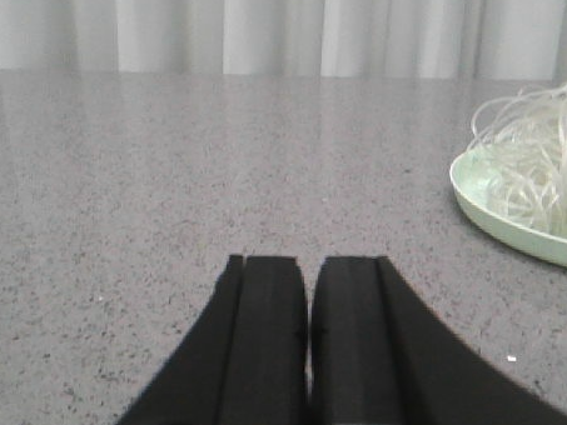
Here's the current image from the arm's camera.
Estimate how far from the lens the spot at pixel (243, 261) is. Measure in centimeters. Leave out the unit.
11.5

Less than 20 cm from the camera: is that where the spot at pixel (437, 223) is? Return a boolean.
False

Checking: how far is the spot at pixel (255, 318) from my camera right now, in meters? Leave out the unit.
0.095

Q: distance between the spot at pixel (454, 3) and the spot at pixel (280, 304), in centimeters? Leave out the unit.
73.1

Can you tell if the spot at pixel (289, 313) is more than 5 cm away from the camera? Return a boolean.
True

